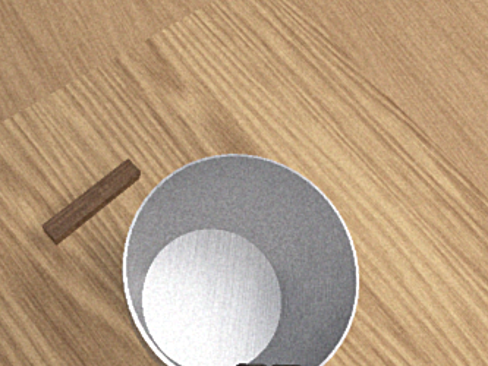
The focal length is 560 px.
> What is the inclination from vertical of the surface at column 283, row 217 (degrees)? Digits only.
8
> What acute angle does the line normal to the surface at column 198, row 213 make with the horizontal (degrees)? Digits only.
15
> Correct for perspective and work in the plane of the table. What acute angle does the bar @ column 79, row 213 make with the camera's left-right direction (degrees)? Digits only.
46
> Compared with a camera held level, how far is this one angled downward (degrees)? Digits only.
65
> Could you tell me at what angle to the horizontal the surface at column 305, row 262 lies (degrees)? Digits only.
80
